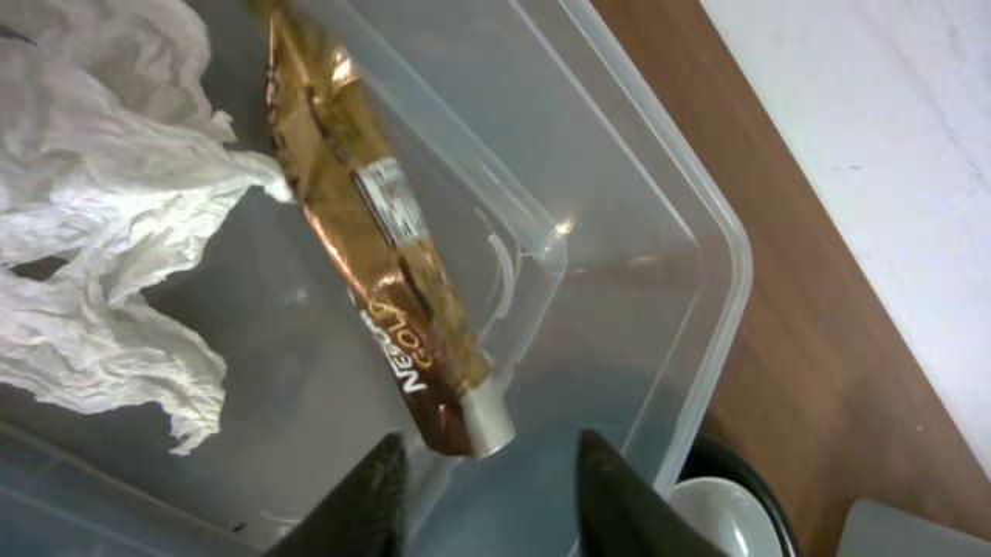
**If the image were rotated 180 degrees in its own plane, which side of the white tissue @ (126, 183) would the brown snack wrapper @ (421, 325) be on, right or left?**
left

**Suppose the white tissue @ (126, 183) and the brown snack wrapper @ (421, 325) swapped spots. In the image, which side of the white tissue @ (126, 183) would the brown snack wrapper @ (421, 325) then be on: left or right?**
left

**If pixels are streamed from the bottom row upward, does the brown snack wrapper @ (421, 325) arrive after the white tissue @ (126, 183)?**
no

